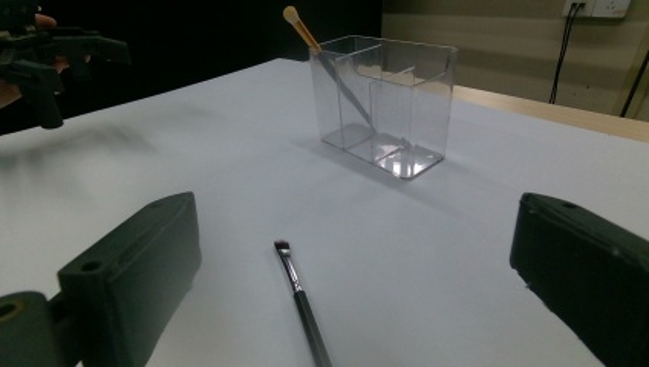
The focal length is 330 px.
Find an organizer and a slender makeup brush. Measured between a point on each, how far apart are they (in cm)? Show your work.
Organizer: pixel (363, 95), depth: about 28.4 cm
Slender makeup brush: pixel (316, 343), depth: about 17.3 cm
Gap across the image: about 16.3 cm
Depth gap = 28.4 - 17.3 = 11.1 cm
Straight-line distance = sqrt(gap across the image^2 + depth gap^2) = sqrt(16.3^2 + 11.1^2) = 19.7 cm
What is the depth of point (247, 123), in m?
0.440
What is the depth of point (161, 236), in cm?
6.3
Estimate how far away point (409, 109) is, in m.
0.253
